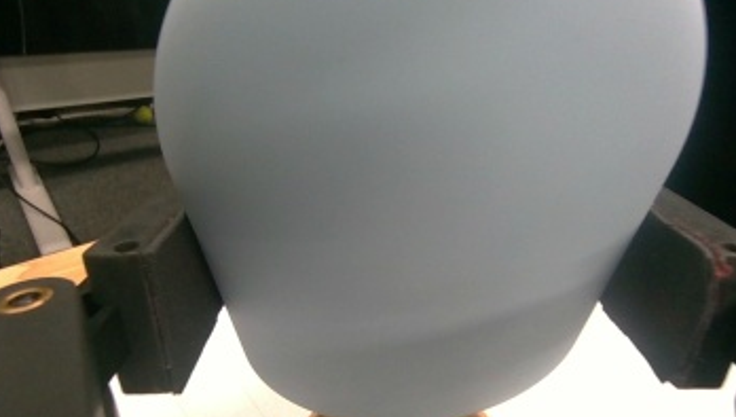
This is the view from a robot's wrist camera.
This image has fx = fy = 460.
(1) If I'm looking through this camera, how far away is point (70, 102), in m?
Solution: 1.370
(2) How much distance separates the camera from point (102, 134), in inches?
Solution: 67.0
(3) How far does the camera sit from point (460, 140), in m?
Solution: 0.058
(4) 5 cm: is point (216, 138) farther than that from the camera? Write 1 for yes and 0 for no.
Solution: 1
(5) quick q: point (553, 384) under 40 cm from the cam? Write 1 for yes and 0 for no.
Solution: 1
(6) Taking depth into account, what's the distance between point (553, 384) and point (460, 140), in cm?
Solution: 26.2
